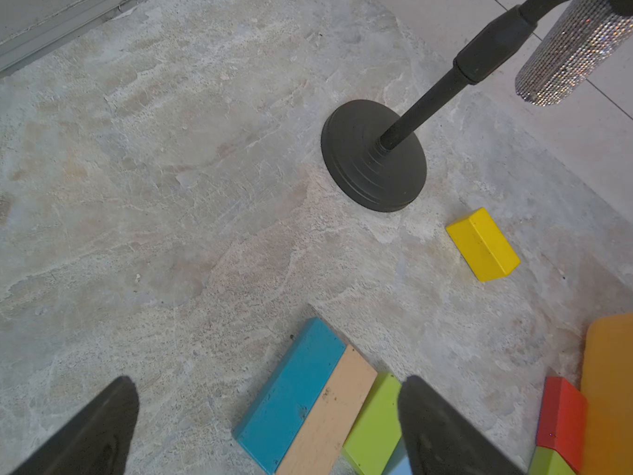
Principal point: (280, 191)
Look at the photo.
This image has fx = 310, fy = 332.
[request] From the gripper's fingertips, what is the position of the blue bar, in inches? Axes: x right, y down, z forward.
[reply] 0.6, 2.1, 4.1
